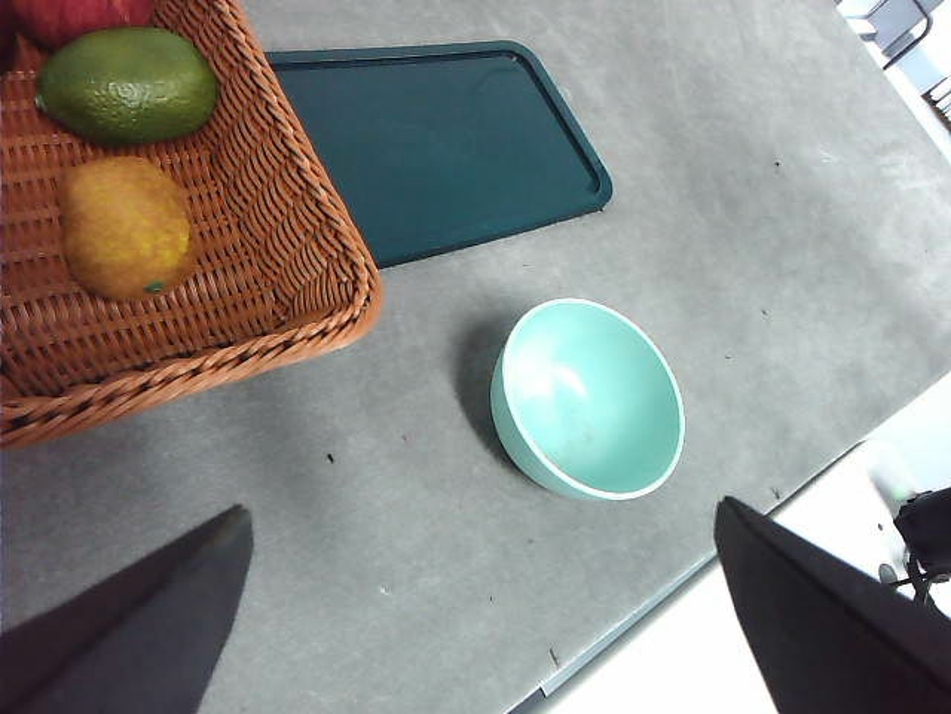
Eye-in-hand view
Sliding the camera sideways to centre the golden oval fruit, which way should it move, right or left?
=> Left
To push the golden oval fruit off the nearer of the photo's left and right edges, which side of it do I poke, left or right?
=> Right
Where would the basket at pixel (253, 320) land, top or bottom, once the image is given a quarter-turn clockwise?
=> Top
